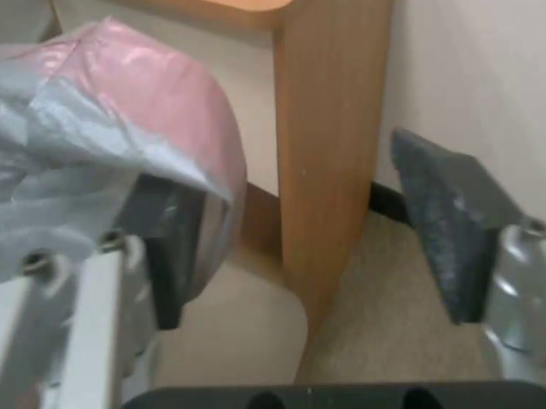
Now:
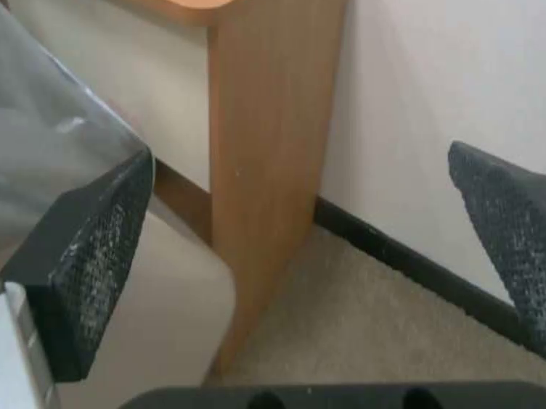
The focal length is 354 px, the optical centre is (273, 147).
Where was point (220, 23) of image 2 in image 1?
[286, 22]
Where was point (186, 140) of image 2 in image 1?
[251, 146]
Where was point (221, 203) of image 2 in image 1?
[289, 205]
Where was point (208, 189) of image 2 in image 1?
[277, 193]
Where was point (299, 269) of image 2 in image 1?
[360, 258]
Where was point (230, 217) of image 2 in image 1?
[298, 217]
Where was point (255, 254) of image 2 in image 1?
[320, 250]
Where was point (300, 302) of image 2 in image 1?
[365, 292]
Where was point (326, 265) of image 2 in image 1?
[387, 251]
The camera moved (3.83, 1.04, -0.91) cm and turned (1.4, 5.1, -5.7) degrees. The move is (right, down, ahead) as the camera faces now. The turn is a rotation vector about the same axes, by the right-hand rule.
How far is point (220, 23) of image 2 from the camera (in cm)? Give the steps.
Same point in image 1: (286, 22)
Lens distortion: small, but non-square pixels can throw off triangulation
Estimated depth ≈ 31.0 cm
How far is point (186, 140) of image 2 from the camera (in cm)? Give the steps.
Same point in image 1: (251, 146)
Lens distortion: small
Corrected for the turn = (251, 146) rotated by (-1.4, -5.1, 5.7) degrees = (219, 151)
Parallax in x = 219 - 186 = 33 px
Pixels from centre = 219 - 273 = -54 px
Depth = (focal length × move right - pixels from centre × move ahead) / parallax = (354 × 3.83 - (-54) × (-0.91)) / 33 = (1355.82 - 49.14) / 33 = 1306.68 / 33 = 39.6 cm
